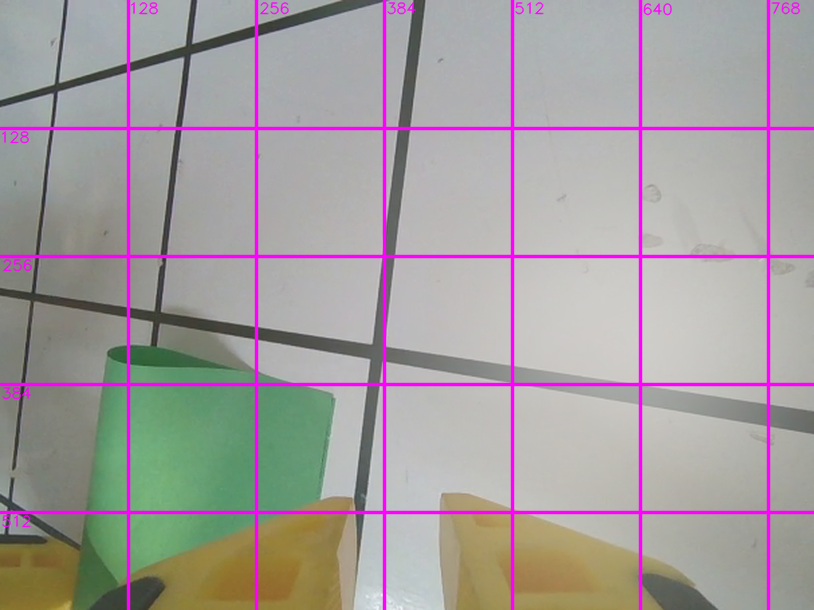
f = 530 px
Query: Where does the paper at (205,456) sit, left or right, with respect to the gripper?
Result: left
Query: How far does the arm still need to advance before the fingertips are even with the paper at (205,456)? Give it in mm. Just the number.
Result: 66
